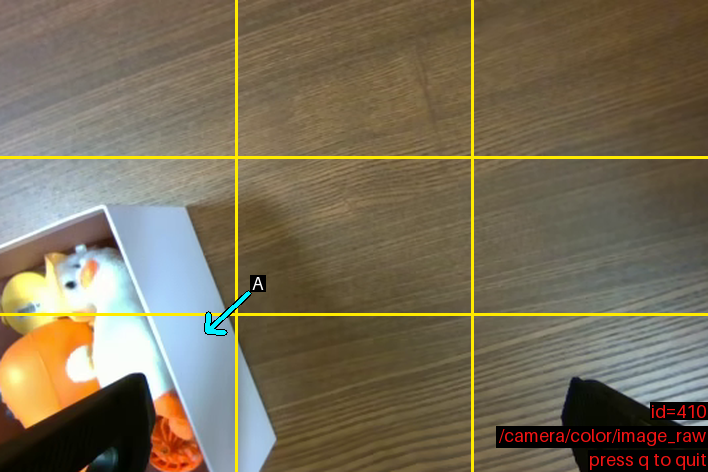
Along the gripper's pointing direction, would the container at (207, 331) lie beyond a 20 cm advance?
No.

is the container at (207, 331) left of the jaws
Yes.

